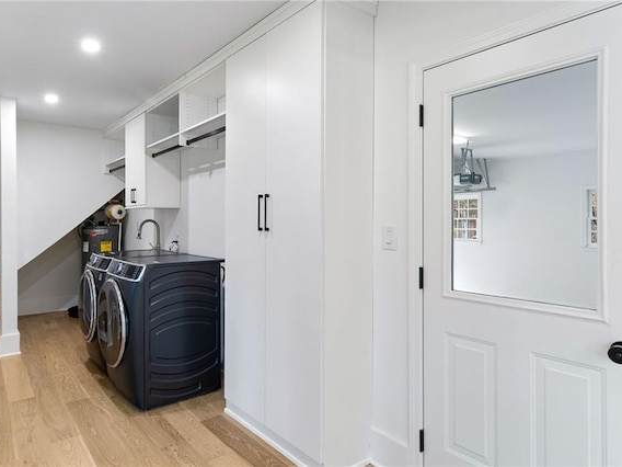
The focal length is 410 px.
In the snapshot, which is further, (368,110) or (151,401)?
(151,401)

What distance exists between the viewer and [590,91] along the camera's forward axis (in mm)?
1471

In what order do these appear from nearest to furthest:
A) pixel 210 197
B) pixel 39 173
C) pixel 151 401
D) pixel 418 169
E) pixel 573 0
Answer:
1. pixel 573 0
2. pixel 418 169
3. pixel 151 401
4. pixel 210 197
5. pixel 39 173

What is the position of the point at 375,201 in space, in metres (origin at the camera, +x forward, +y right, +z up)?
(2.17, 0.33, 0.17)

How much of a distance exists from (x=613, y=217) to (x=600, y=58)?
541 millimetres

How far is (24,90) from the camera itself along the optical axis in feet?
11.6

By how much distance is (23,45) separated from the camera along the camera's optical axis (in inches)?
103

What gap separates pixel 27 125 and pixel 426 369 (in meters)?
5.03

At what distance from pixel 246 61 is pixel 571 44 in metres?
1.68

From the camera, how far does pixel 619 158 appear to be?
1.39 meters

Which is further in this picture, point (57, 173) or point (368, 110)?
point (57, 173)

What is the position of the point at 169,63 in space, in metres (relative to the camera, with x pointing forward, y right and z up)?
(2.90, -1.01, 1.21)

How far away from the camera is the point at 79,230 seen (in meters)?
5.66

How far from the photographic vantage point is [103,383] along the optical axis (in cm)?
315

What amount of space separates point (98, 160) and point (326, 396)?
14.8 ft

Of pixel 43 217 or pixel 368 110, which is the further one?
pixel 43 217

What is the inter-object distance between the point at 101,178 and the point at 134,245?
948 mm

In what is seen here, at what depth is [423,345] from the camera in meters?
1.97

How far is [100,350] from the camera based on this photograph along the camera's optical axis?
324 cm

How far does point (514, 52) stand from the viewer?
64.9 inches

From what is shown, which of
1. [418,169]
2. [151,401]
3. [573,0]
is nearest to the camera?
[573,0]

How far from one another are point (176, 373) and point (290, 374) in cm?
109

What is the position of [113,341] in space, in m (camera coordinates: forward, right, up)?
(2.89, -1.41, -0.77)
